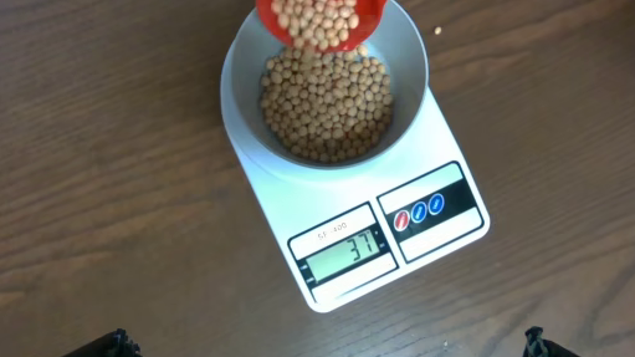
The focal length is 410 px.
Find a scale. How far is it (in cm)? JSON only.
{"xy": [368, 218], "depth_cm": 29.9}
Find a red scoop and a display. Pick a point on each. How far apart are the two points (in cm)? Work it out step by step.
Red scoop: pixel (373, 15), depth ≈ 20.3 cm
Display: pixel (348, 251), depth ≈ 29.9 cm
Offset in the image plane ≈ 12.7 cm
Depth offset = 29.9 - 20.3 = 9.6 cm
Straight-line distance = sqrt(offset in the image plane^2 + depth offset^2) = sqrt(12.7^2 + 9.6^2) = 15.9 cm
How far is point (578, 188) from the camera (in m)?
0.325
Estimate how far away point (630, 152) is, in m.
0.328
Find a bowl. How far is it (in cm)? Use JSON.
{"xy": [395, 45], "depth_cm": 26.7}
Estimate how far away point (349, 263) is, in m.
0.299
